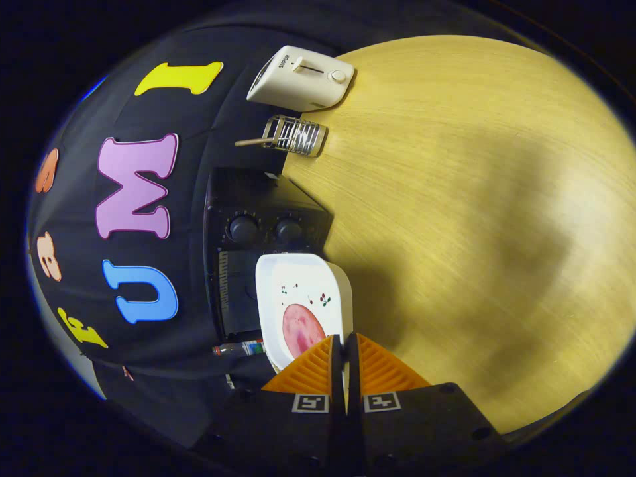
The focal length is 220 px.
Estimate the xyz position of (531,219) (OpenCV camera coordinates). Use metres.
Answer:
(0.177, -0.022, 0.115)

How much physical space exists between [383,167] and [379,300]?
7.89 inches

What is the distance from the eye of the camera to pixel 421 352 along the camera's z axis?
8.39 inches

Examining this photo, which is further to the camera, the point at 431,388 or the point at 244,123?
the point at 244,123

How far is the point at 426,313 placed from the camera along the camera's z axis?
0.695 ft

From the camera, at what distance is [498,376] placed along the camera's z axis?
0.12 meters

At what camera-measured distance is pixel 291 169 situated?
19.16 inches

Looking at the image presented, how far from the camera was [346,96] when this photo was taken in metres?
0.31

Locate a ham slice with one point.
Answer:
(302,329)

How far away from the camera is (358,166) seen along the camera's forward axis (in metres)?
0.29

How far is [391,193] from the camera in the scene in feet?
0.82

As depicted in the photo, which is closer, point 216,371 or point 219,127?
point 219,127

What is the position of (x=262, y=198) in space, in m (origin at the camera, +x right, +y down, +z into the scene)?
(-0.080, -0.065, 0.299)

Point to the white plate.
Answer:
(304, 291)

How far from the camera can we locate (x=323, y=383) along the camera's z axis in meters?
0.08

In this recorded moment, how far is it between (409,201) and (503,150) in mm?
129

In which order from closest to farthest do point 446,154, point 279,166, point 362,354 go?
1. point 362,354
2. point 446,154
3. point 279,166

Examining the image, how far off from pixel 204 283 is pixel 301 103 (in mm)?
703

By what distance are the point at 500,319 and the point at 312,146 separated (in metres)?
0.41

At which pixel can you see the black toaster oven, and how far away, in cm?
[261, 225], 28.2 cm
